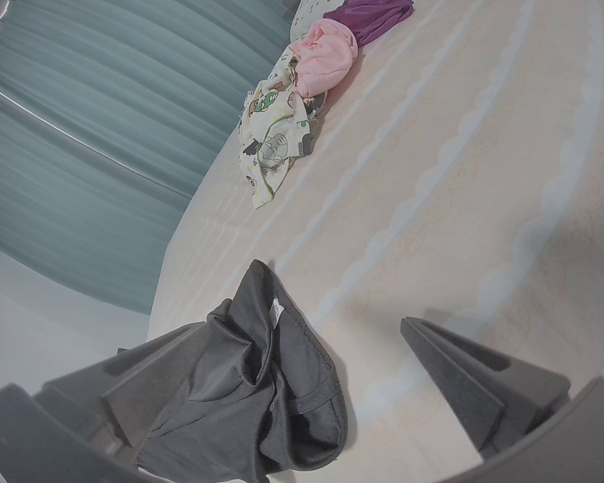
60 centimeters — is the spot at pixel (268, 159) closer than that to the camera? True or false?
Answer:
True
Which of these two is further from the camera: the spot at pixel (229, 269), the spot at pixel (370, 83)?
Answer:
The spot at pixel (229, 269), I'd say.
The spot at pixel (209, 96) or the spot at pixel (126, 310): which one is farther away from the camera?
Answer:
Probably the spot at pixel (126, 310).
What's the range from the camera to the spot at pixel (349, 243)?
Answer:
Close to 17 centimeters.
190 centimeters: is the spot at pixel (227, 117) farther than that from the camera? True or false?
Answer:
False
